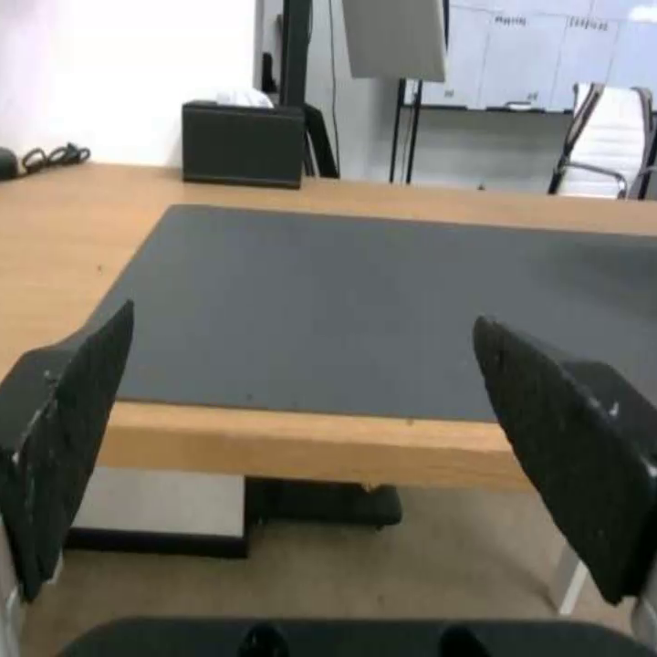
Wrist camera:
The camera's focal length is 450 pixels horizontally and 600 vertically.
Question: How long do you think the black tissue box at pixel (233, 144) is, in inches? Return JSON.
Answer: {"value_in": 7.8}

